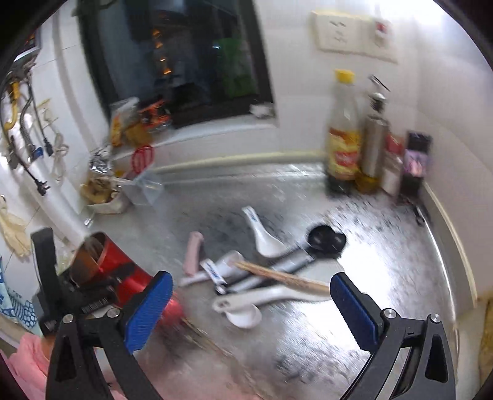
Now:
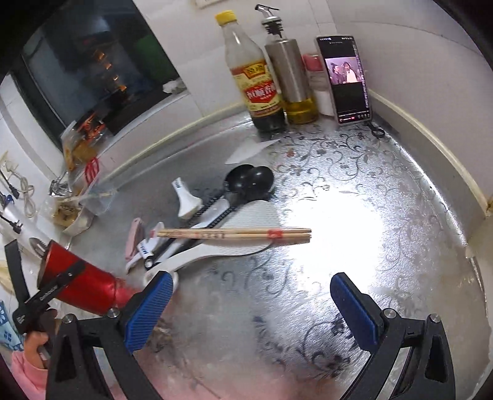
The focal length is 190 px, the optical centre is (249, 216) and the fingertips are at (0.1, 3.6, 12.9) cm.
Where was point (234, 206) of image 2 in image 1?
[312, 259]
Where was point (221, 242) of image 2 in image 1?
[301, 289]
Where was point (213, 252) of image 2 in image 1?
[291, 295]
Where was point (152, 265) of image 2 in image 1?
[226, 293]
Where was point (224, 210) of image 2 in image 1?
[302, 260]
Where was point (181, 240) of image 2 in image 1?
[261, 278]
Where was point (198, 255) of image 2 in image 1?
[279, 295]
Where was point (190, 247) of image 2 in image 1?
[270, 285]
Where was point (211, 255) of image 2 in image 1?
[290, 297]
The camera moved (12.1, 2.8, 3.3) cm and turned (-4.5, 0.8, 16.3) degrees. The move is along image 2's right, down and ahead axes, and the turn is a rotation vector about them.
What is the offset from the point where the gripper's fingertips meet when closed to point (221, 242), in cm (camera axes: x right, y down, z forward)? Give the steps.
Same point in image 1: (301, 289)
Lens distortion: too large to triangulate
Estimated depth ≈ 21.7 cm
Right of the camera ≈ -3.3 cm
Down from the camera ≈ 3.1 cm
From the fingertips = (right, down, depth) - fingertips = (-3.3, 3.1, 21.7) - (0.1, 3.6, 12.9) = (-3.4, -0.5, 8.8) cm
Would the fingertips close on that exact spot? no
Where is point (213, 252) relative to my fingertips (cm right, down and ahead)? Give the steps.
Same point in image 1: (291, 295)
Lens distortion: too large to triangulate
Estimated depth ≈ 21.4 cm
Right of the camera ≈ -4.2 cm
Down from the camera ≈ 4.2 cm
From the fingertips = (right, down, depth) - fingertips = (-4.2, 4.2, 21.4) - (0.1, 3.6, 12.9) = (-4.3, 0.6, 8.5) cm
Would the fingertips close on that exact spot? no
